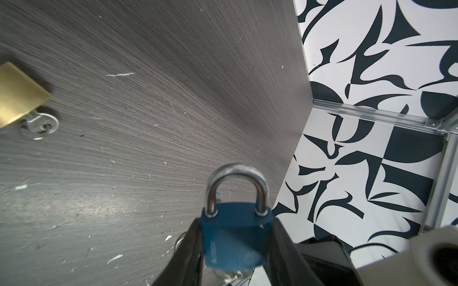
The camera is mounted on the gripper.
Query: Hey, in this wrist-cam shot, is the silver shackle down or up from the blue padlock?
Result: up
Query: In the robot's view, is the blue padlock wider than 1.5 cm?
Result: Yes.
